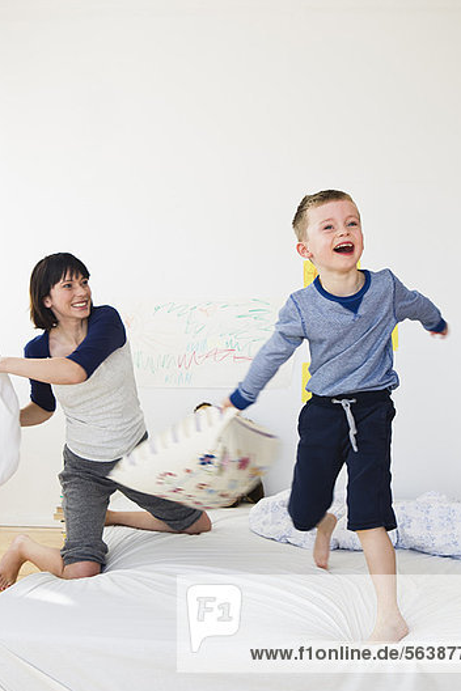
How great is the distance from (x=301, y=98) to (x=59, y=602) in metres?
2.41

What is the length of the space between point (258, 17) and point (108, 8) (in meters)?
0.68

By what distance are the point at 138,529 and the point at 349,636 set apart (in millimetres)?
958

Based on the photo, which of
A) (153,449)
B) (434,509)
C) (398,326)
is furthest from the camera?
(398,326)

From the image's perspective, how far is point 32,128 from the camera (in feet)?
11.1

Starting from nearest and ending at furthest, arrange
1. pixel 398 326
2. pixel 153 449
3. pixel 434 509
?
pixel 153 449 → pixel 434 509 → pixel 398 326

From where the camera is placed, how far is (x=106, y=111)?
336 cm

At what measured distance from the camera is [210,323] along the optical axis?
3.32 metres

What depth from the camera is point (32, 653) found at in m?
1.56

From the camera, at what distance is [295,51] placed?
3.29 metres

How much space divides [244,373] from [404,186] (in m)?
1.08

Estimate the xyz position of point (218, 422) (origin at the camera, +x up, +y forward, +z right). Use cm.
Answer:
(-17, 168, -3)

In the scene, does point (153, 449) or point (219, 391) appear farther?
point (219, 391)

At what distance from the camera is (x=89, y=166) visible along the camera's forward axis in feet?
11.0

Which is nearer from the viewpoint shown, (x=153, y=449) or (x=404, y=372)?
(x=153, y=449)

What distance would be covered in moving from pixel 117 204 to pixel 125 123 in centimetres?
37

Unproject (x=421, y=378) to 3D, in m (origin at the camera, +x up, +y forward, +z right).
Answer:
(-0.15, 3.26, 0.84)

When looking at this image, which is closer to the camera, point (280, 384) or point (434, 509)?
point (434, 509)

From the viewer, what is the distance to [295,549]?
2242mm

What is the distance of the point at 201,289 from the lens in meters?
3.33

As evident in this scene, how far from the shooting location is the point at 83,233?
133 inches

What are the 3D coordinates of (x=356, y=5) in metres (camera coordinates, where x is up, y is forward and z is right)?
(1.49, 3.26, 0.55)

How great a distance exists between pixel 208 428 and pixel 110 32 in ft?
7.75
